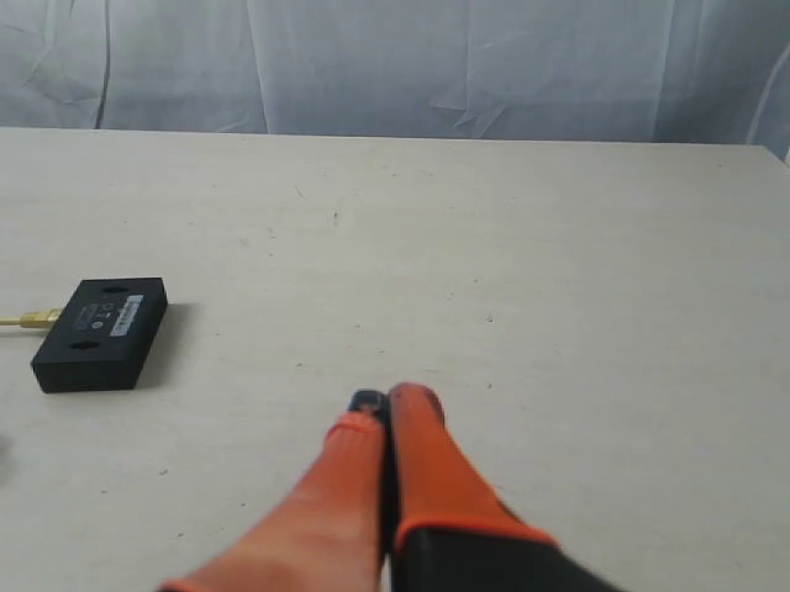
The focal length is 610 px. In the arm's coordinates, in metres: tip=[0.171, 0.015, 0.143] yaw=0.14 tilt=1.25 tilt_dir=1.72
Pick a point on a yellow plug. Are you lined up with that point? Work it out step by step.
Yellow plug: pixel (36, 320)
Where the gripper would land if it went straight down: below the picture
Error right in the picture ~ -0.227 m
Error up in the picture ~ 0.213 m
Picture right, in the arm's axes = (cos(yaw), sin(yaw)) = (cos(0.14), sin(0.14)) = (0.990, 0.140)
Picture up, in the arm's axes = (-sin(yaw), cos(yaw)) = (-0.140, 0.990)
Move = error right * picture right + error up * picture up = -0.227 * (0.990, 0.140) + 0.213 * (-0.140, 0.990) = (-0.255, 0.179) m
Goal = tip + move = (0.171, 0.015) + (-0.255, 0.179) = (-0.084, 0.194) m
Length of the move = sqrt((-0.255)**2 + 0.179**2) = 0.312 m
Lined up (within 0.02 m)? 0.312 >= 0.02, so no
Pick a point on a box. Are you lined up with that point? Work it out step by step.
Box: pixel (101, 332)
Where the gripper would land if it went straight down: below the picture
Error right in the picture ~ -0.174 m
Error up in the picture ~ 0.189 m
Picture right, in the arm's axes = (cos(yaw), sin(yaw)) = (cos(0.14), sin(0.14)) = (0.990, 0.140)
Picture up, in the arm's axes = (-sin(yaw), cos(yaw)) = (-0.140, 0.990)
Move = error right * picture right + error up * picture up = -0.174 * (0.990, 0.140) + 0.189 * (-0.140, 0.990) = (-0.199, 0.163) m
Goal = tip + move = (0.171, 0.015) + (-0.199, 0.163) = (-0.028, 0.178) m
Length of the move = sqrt((-0.199)**2 + 0.163**2) = 0.257 m
Lined up (within 0.02 m)? 0.257 >= 0.02, so no
